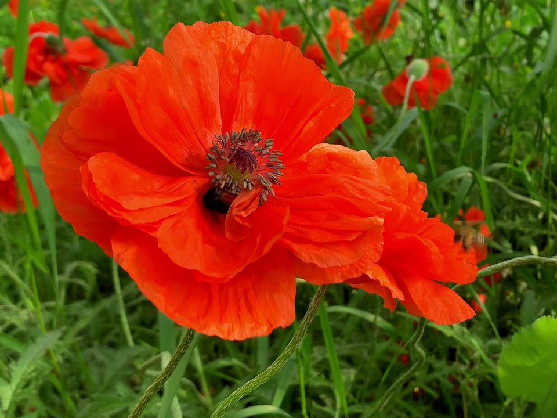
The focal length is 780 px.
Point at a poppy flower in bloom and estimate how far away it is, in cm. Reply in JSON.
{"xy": [216, 179], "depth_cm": 22.8}
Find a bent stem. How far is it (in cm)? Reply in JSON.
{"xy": [278, 361], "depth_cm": 22.4}
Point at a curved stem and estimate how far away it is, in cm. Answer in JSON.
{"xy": [549, 260], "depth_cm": 28.4}
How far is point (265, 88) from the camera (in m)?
0.234
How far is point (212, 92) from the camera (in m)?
0.232
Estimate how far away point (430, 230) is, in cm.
24.0
